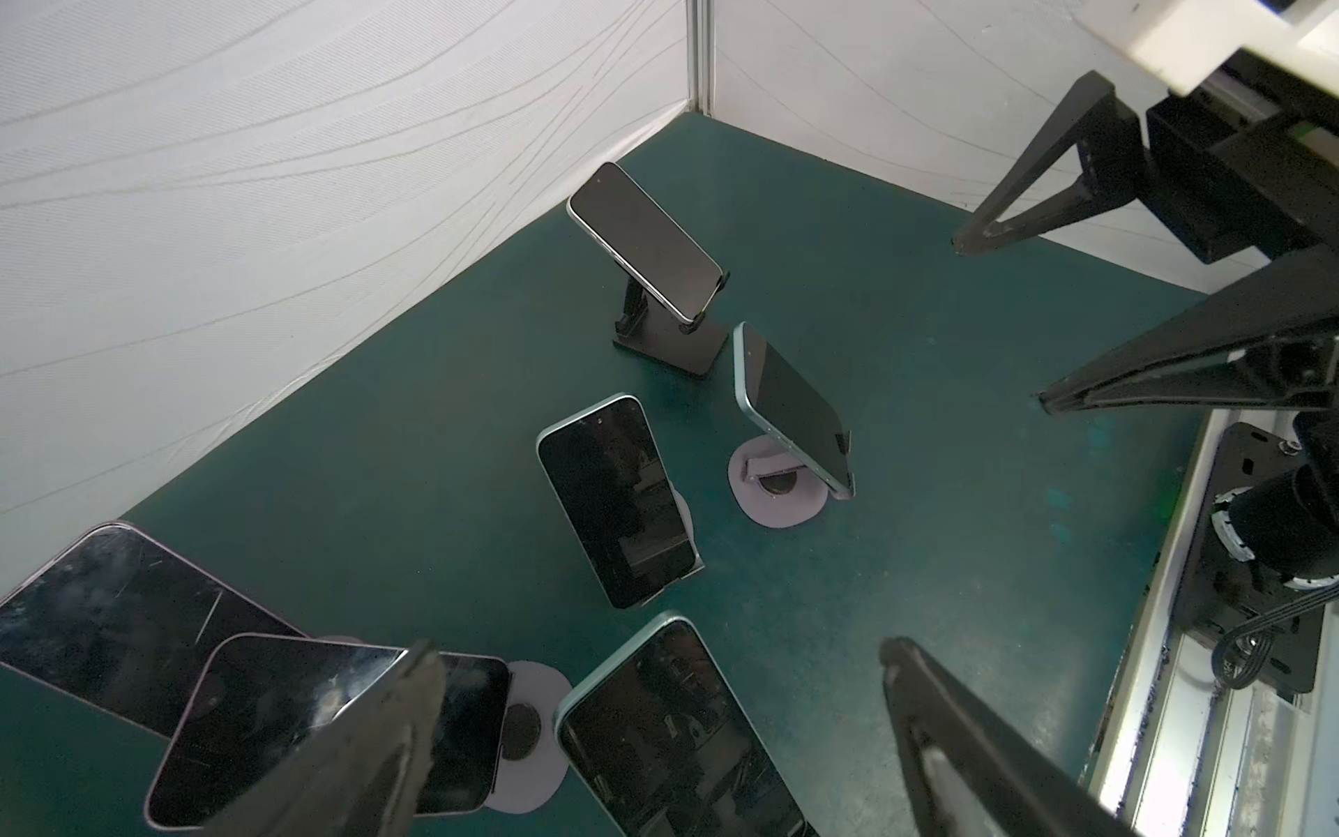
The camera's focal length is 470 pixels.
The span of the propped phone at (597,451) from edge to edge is three inches.
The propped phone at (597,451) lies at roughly twelve inches from the camera.
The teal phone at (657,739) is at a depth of eight inches.
